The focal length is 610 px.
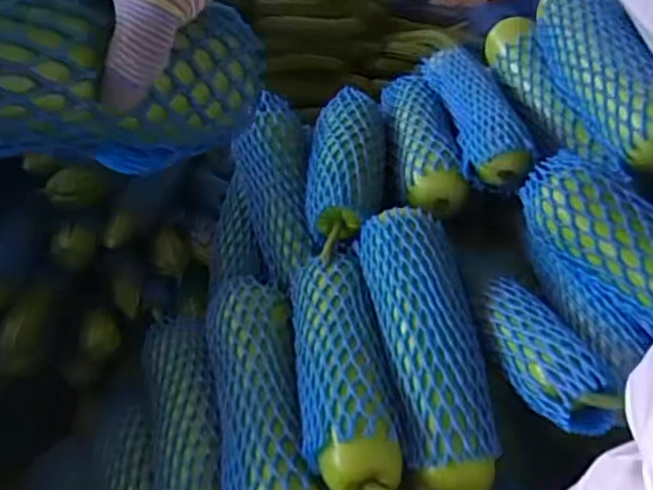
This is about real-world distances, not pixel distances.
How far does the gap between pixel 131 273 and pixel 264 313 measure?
7.81 inches

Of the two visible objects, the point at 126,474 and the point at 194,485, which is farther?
the point at 126,474

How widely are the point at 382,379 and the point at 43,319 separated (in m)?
0.34

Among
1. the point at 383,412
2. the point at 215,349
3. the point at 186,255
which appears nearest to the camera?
the point at 383,412

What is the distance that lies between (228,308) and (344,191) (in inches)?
6.16

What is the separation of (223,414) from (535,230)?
30.5cm

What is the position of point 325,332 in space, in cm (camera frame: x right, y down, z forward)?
(-0.1, 7.2, 50.5)

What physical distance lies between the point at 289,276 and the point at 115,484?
0.24 meters

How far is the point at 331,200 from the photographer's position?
592mm

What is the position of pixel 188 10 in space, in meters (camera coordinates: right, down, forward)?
(-0.064, -0.108, 0.282)

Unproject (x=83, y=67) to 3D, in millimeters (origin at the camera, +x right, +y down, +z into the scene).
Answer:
(-107, -78, 269)

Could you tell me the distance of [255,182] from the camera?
0.66m

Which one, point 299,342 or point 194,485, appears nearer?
point 194,485

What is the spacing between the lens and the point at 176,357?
0.58 meters

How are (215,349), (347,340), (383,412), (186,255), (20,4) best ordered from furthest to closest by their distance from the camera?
(186,255), (215,349), (347,340), (383,412), (20,4)

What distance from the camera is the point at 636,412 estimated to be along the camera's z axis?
32.4cm

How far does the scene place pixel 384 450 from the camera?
0.42m

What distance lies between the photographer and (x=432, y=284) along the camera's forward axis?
1.649 ft

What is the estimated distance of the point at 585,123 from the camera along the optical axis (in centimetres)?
60.0

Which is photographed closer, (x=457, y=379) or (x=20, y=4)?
(x=20, y=4)

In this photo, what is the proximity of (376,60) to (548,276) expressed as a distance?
898 mm

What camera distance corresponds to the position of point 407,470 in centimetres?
43.8

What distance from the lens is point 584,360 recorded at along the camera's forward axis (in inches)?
16.91
